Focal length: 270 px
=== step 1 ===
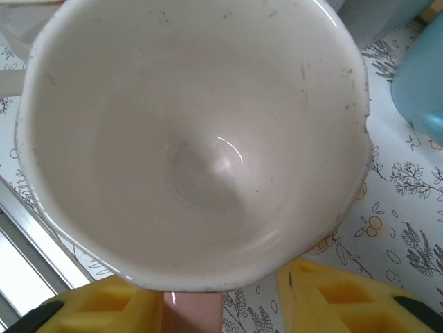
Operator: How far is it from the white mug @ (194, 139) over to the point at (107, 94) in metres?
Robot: 0.066
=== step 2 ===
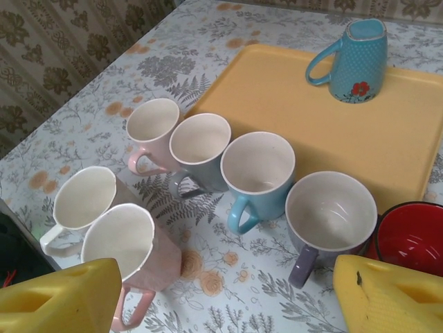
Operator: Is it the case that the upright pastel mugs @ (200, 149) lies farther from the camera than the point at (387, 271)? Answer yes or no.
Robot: Yes.
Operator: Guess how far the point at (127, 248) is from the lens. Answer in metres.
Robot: 0.330
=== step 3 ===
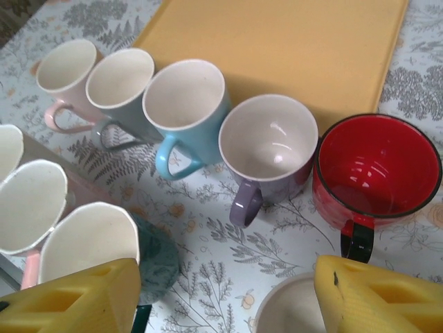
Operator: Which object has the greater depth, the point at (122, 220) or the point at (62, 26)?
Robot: point at (62, 26)
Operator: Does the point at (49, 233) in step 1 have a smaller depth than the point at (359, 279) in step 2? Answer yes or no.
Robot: No.
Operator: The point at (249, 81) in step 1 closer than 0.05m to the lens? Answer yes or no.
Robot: No.
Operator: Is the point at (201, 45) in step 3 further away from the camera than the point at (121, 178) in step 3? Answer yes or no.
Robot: Yes.
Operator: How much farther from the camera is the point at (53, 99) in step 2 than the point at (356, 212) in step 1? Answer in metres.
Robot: 0.510
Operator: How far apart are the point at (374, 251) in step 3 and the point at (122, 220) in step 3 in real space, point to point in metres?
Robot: 0.235
